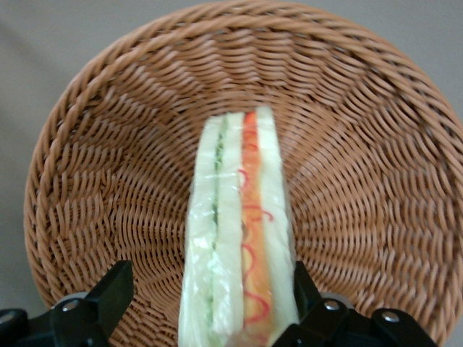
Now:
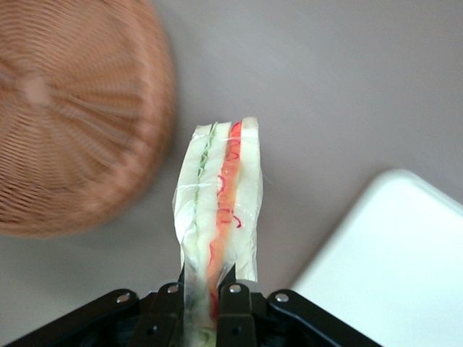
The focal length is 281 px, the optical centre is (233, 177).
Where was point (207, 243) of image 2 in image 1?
moved
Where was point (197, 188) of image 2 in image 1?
moved
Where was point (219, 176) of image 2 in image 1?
moved
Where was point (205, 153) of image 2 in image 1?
moved
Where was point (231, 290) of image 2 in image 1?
on the gripper
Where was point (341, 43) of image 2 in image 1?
out of view
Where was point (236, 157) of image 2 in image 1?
moved
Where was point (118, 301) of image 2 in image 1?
on the gripper
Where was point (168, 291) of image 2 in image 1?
on the gripper
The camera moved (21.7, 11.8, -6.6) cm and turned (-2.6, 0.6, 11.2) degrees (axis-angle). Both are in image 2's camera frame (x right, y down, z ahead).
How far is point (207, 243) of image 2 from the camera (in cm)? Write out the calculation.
Match in image 1: it moved, so can't triangulate
Depth ≈ 13.2 cm
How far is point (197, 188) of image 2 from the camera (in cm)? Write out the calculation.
Match in image 1: it moved, so can't triangulate
Depth ≈ 14.9 cm
